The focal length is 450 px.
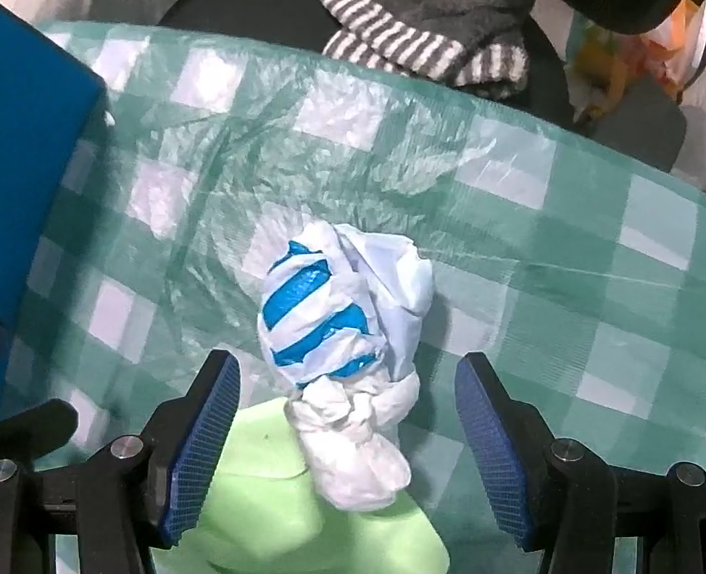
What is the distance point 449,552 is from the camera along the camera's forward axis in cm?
15.5

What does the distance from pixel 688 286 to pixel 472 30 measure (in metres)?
0.316

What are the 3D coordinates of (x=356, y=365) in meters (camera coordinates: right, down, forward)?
(0.001, 0.022, 0.124)

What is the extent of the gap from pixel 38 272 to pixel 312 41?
359 millimetres

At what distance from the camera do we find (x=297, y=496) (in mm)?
165

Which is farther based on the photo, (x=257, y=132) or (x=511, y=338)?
(x=257, y=132)

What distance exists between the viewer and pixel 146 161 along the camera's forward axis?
0.618ft

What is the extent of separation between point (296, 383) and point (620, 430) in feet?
0.413

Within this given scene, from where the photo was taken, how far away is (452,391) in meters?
0.160

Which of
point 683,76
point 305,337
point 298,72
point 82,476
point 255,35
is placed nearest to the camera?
point 82,476

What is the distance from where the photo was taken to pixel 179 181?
0.184 metres

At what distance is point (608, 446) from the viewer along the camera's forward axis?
147 millimetres

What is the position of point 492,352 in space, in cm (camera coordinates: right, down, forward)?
(5.1, 2.5, 15.8)

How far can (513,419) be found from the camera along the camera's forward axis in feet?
0.294

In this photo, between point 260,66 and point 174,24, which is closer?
point 260,66

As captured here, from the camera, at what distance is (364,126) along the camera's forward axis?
17.1cm

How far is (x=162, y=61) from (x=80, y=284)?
120 mm

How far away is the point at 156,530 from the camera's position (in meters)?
0.064

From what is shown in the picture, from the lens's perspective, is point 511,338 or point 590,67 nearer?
point 511,338

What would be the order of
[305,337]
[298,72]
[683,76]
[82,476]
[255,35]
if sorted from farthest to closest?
1. [683,76]
2. [255,35]
3. [298,72]
4. [305,337]
5. [82,476]

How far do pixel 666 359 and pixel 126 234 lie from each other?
9.44 inches

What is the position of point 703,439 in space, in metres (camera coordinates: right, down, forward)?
(0.148, 0.068, 0.138)

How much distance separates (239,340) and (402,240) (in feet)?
0.253
